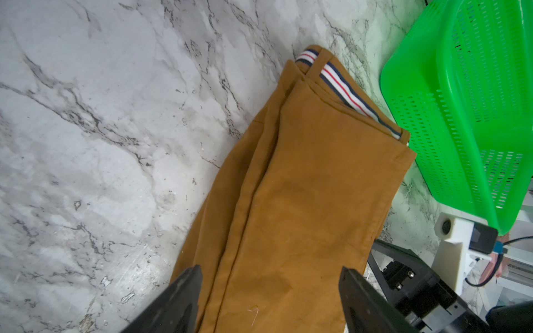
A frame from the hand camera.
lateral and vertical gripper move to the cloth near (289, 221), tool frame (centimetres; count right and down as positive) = 2.2, 4.9
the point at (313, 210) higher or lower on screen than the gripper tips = higher
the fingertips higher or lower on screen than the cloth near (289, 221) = lower
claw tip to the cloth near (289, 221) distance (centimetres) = 10.9
